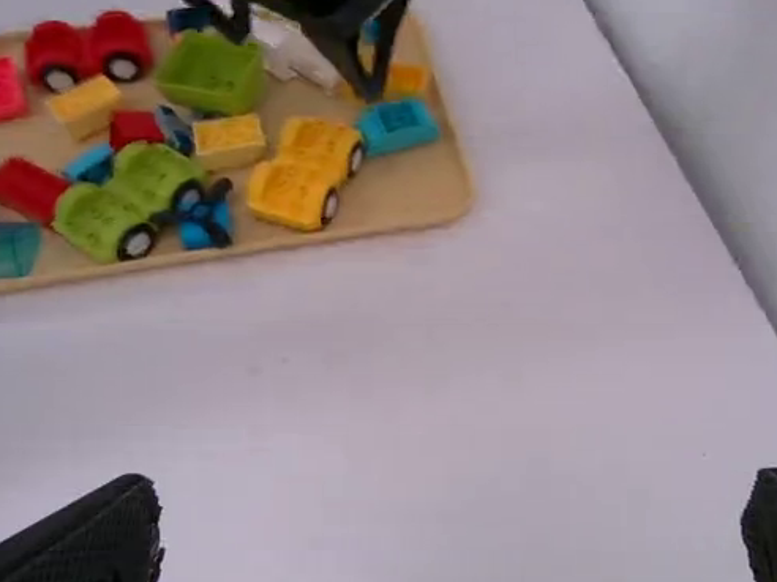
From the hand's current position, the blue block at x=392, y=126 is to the left.
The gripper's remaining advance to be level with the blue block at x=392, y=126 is 41.7 centimetres.
